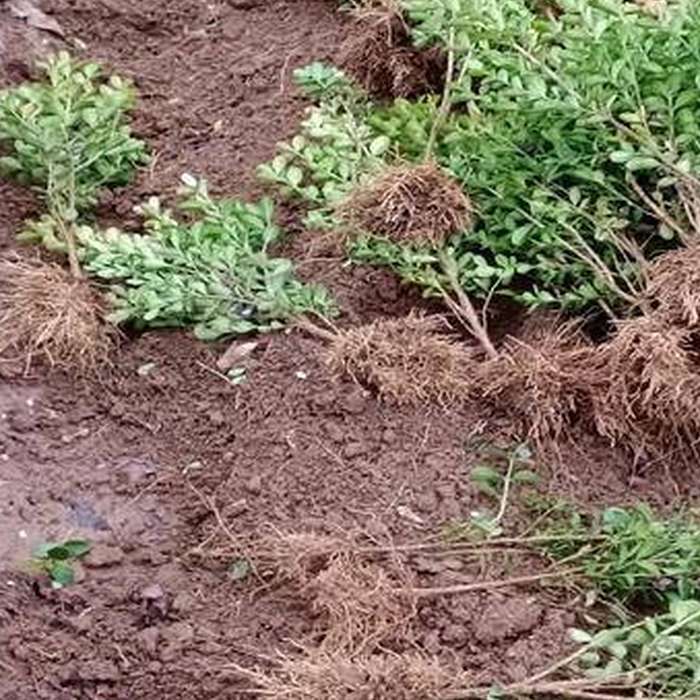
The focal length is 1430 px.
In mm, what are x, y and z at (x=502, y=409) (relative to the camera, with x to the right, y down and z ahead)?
(408, 159, 3781)

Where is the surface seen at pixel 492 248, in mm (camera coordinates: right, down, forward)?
(413, -293, 4095)

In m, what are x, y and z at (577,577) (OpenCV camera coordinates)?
(0.53, 0.53, 3.31)

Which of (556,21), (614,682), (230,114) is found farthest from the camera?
(230,114)

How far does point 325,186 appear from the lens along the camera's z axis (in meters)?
4.35

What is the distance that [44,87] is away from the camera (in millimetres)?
4867

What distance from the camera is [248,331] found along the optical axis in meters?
4.15

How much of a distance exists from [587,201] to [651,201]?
19 centimetres

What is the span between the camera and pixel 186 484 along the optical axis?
3.80 m

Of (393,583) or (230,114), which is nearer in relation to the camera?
(393,583)

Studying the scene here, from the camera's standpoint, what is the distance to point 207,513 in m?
3.70

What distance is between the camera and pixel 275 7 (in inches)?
217

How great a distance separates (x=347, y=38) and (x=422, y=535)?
2230 mm

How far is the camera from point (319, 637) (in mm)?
3290

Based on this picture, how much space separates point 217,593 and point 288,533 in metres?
0.22

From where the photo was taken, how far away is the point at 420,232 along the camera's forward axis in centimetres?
409

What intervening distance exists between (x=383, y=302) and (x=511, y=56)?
0.80 m

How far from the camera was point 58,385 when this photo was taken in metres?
4.08

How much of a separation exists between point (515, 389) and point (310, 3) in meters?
2.32

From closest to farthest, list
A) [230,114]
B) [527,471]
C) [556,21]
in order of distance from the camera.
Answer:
[527,471]
[556,21]
[230,114]

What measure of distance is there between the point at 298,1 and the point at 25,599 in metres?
2.87

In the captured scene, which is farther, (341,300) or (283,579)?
(341,300)
